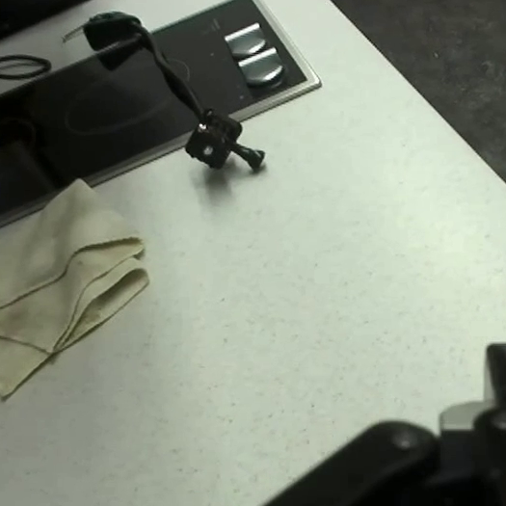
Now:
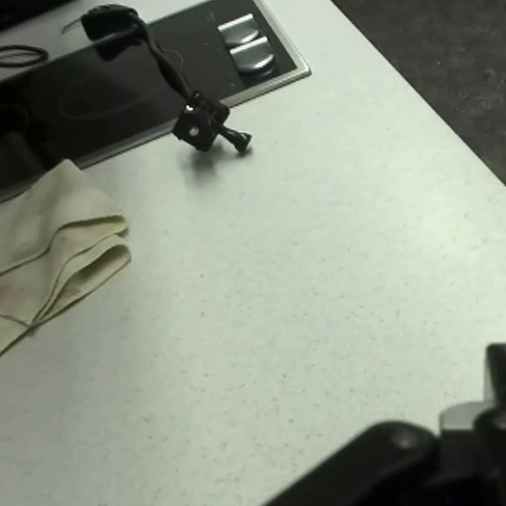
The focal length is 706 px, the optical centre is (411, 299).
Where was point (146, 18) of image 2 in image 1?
[148, 27]
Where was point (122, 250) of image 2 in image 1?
[140, 273]
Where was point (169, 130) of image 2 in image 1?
[180, 146]
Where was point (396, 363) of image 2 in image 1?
[425, 392]
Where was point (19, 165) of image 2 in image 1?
[27, 178]
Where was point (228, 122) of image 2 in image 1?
[241, 139]
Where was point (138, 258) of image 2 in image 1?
[155, 281]
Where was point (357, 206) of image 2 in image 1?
[376, 226]
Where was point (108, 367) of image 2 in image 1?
[132, 396]
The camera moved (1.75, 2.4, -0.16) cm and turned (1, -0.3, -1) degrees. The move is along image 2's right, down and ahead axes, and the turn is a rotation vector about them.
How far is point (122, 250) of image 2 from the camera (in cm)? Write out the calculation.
Same point in image 1: (140, 273)
Lens distortion: small
Corrected for the turn = (140, 273) rotated by (-1, 0.3, 1) degrees = (145, 281)
Shift in y = 281 - 250 = 31 px
Pixels from centre = 281 - 299 = -18 px
Depth = (focal length * move down - pixels from centre * move ahead) / shift = (706 * 2.4 - (-18) * (-0.16)) / 31 = (1694.4 - 2.88) / 31 = 1691.52 / 31 = 54.6 cm
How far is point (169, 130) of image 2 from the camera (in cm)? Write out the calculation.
Same point in image 1: (180, 146)
Lens distortion: small
Corrected for the turn = (180, 146) rotated by (-1, 0.3, 1) degrees = (188, 155)
Shift in y = 155 - 130 = 25 px
Pixels from centre = 155 - 299 = -144 px
Depth = (focal length * move down - pixels from centre * move ahead) / shift = (706 * 2.4 - (-144) * (-0.16)) / 25 = (1694.4 - 23.04) / 25 = 1671.36 / 25 = 66.9 cm
